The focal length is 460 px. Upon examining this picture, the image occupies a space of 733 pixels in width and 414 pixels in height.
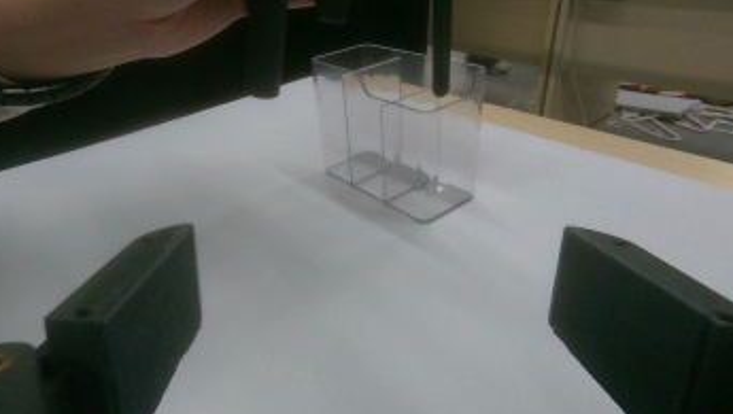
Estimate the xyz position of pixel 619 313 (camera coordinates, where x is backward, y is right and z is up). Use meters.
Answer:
(-0.083, 0.044, -0.019)

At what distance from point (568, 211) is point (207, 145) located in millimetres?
358

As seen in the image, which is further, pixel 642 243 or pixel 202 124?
pixel 202 124

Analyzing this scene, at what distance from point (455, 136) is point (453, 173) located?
3.0 cm

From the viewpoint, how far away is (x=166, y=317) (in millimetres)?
79

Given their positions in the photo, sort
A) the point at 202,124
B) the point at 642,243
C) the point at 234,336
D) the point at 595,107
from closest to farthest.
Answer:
the point at 234,336, the point at 642,243, the point at 202,124, the point at 595,107

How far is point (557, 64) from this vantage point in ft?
5.449

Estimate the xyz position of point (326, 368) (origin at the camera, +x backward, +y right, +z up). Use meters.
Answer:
(-0.238, -0.021, -0.084)

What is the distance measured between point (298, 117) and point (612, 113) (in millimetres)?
2118

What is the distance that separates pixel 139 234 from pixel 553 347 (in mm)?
299

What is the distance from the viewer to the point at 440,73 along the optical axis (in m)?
0.315

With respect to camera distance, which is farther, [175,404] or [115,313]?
[175,404]

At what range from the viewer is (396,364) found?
0.238 m

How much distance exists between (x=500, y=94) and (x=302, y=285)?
1.833m

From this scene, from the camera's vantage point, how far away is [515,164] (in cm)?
41.9

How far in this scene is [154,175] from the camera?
0.435m

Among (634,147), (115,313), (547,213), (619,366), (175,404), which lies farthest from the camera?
(634,147)

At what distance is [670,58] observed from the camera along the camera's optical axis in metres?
1.457

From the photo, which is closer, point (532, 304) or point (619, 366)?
point (619, 366)

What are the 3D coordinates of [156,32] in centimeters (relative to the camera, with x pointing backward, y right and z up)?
(-24.0, -11.2, 9.3)

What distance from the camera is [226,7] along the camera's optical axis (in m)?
0.267

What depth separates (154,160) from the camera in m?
0.466

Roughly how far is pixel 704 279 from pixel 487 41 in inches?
65.28
